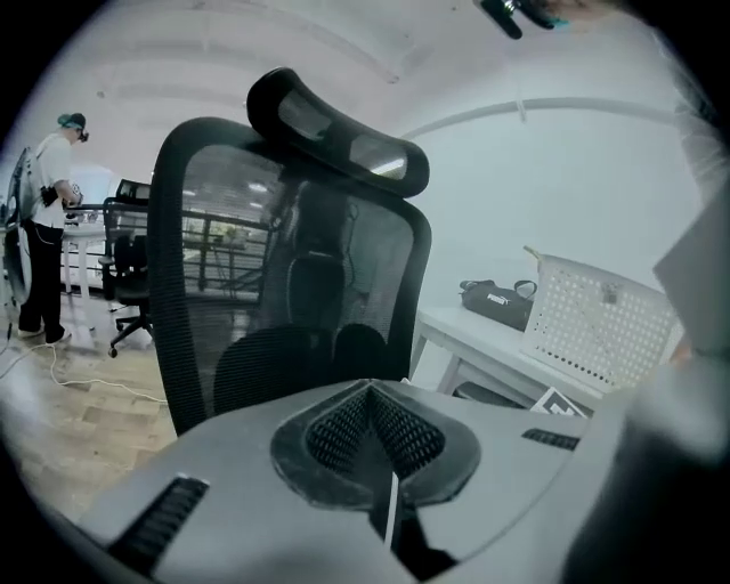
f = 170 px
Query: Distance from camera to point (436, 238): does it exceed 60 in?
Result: nope
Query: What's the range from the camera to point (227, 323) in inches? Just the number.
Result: 6.5
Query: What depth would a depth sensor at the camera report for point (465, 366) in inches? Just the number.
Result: 15.9
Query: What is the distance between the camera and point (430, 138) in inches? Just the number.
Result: 43.5
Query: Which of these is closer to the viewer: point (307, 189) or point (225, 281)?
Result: point (225, 281)
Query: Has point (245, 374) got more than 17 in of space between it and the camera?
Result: nope
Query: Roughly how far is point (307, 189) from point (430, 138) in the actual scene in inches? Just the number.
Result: 61.4
